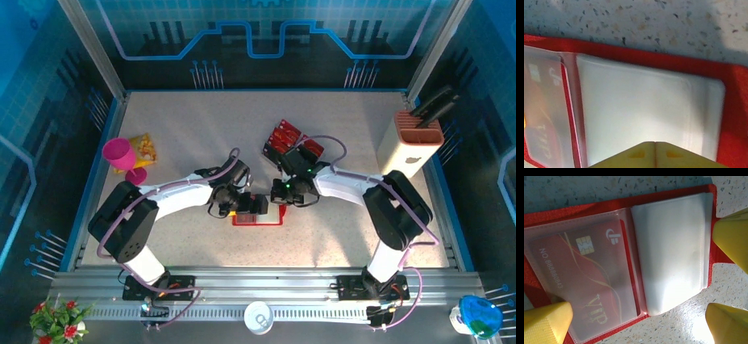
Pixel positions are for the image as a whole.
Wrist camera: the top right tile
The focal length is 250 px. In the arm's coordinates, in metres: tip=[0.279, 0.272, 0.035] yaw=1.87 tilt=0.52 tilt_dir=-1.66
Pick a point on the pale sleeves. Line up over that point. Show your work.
Pale sleeves: at (639, 105)
Where the gripper would land: (674, 133)
Offset right in the image ~ -0.017 m
Offset up in the image ~ 0.010 m
Image right, in the arm's axes = (cos(yaw), sin(yaw)) = (cos(1.87), sin(1.87)) = (-0.295, 0.956)
Image up, in the arm's axes = (-sin(yaw), cos(yaw)) = (-0.956, -0.295)
Move = offset right * image right + offset up * image up = -0.017 * (-0.295, 0.956) + 0.010 * (-0.956, -0.295) = (-0.005, -0.019) m
Target = tip + move = (0.279, 0.272) + (-0.005, -0.019) = (0.274, 0.253) m
Distance to move = sqrt((-0.005)**2 + (-0.019)**2) = 0.01965 m
Lined up to begin with (within 0.02 m)? 0.01965 < 0.02, so yes
